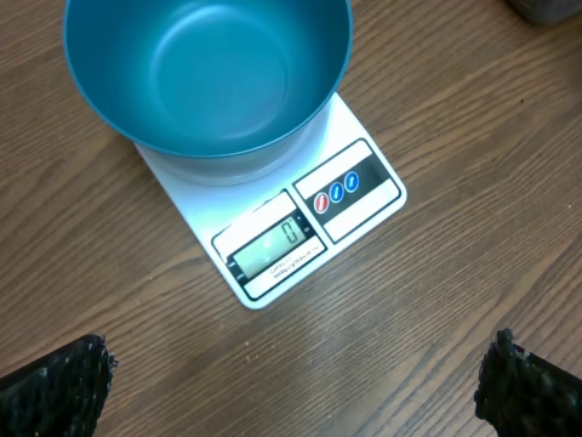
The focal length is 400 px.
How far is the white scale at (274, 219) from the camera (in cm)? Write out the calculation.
Physical size ≈ 15.1 cm
Opposite edges: (193, 231), (357, 120)
Size in the image = √((357 - 193)² + (231 - 120)²) = 198 px
Depth = focal length × physical size / size in the image = 400 × 15.1 / 198 = 30.5 cm
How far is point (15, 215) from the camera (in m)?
0.303
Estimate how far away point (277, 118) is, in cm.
28.6
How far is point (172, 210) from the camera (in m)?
0.311
